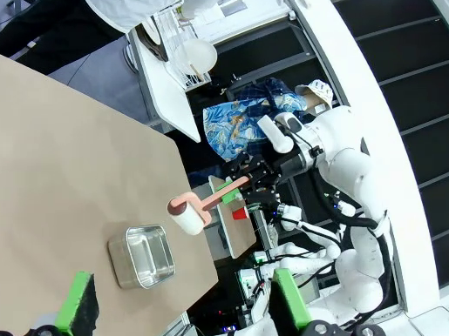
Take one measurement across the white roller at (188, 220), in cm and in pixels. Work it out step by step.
Physical size ~ 4.4 cm
Edges: (180, 227), (197, 214)
Size in the image = sqrt((197 - 180)**2 + (227 - 214)**2) = 21 px
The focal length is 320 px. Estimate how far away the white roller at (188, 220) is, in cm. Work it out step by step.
Depth = focal length * physical size / size in the image = 320 * 4.4 / 21 = 67.0 cm
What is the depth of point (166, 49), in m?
1.58
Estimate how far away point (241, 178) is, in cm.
63.2
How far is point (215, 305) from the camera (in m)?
2.07
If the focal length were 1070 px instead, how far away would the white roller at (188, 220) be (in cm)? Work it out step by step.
Depth = focal length * physical size / size in the image = 1070 * 4.4 / 21 = 224.2 cm
